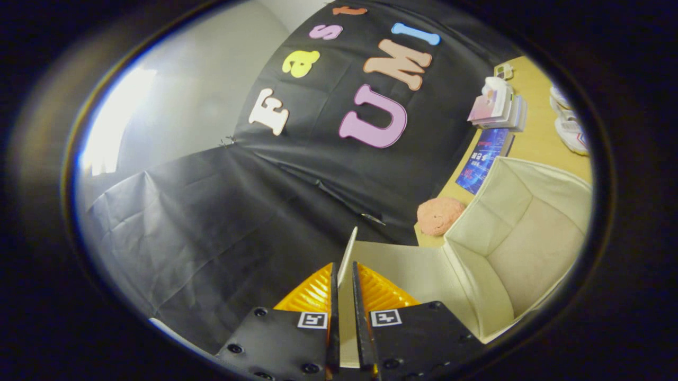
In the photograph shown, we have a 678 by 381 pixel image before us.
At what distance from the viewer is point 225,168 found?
2.847 ft

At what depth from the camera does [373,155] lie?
0.859m

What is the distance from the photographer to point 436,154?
0.761 meters

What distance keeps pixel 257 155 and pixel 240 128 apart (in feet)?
0.981

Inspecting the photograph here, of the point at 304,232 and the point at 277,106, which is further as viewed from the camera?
the point at 277,106

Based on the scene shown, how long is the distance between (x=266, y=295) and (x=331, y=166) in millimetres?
785

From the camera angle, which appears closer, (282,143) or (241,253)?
(241,253)

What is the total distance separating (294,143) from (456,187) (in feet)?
2.907

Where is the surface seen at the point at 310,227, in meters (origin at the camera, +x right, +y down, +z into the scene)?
(-0.154, 0.165, 0.807)

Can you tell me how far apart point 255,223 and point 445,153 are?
0.982 m

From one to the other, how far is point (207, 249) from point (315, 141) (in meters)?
0.815

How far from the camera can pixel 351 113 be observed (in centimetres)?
79.7

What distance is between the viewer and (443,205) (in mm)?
502

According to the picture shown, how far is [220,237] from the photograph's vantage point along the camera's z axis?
1.811ft

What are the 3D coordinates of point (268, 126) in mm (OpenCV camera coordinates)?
(-479, -523, 957)

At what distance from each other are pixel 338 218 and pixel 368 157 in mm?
396

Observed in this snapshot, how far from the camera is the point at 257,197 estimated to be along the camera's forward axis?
0.812 metres

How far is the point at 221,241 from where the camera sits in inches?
21.48

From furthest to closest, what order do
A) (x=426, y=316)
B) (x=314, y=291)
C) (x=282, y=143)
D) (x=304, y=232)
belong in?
(x=282, y=143) → (x=304, y=232) → (x=314, y=291) → (x=426, y=316)

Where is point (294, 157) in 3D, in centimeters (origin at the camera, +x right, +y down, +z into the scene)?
(-29.5, -27.5, 99.6)

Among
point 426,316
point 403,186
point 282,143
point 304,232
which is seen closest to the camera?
point 426,316

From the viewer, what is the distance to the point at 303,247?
2.303ft

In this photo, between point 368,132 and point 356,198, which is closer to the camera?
point 368,132
